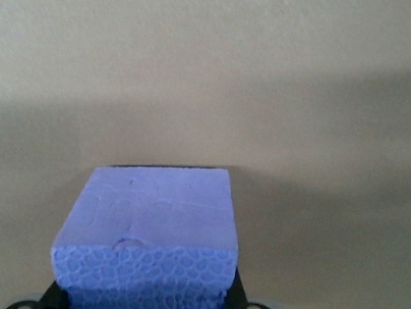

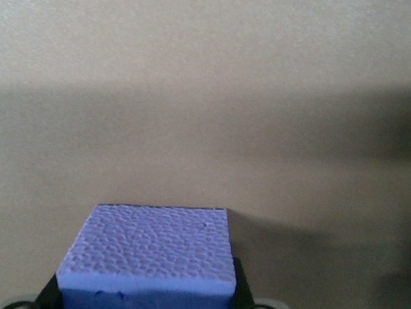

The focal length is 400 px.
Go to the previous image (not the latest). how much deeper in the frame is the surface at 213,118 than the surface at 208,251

~5.4 centimeters

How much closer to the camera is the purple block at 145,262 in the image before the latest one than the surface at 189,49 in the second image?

3.9 centimeters

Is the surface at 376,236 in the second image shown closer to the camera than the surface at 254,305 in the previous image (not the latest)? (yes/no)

no

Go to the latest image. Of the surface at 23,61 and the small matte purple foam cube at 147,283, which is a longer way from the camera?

the surface at 23,61

